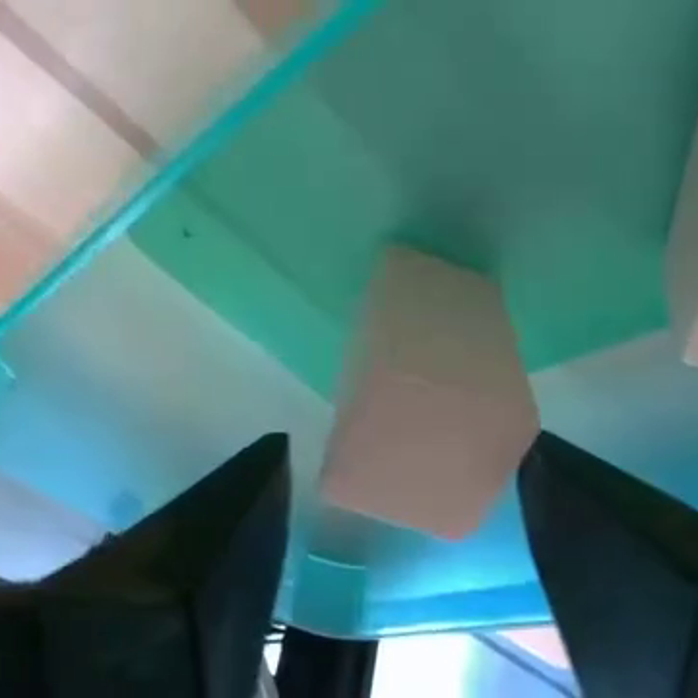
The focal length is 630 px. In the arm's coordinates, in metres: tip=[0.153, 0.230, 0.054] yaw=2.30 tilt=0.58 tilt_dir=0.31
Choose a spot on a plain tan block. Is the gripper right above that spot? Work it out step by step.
Plain tan block: pixel (429, 404)
Where the gripper would land: (405, 460)
Gap right in the image: about 0.002 m
Gap up in the image: about 0.016 m
Image right, in the arm's axes = (cos(yaw), sin(yaw)) = (cos(2.30), sin(2.30)) = (-0.666, 0.746)
Image up, in the arm's axes = (-sin(yaw), cos(yaw)) = (-0.746, -0.666)
Move = gap right * image right + gap up * image up = 0.002 * (-0.666, 0.746) + 0.016 * (-0.746, -0.666) = (-0.013, -0.009) m
Target = tip + move = (0.153, 0.230) + (-0.013, -0.009) = (0.140, 0.221) m
Length of the move = sqrt((-0.013)^2 + (-0.009)^2) = 0.016 m
Lined up (within 0.02 m)? 0.016 < 0.02, so yes
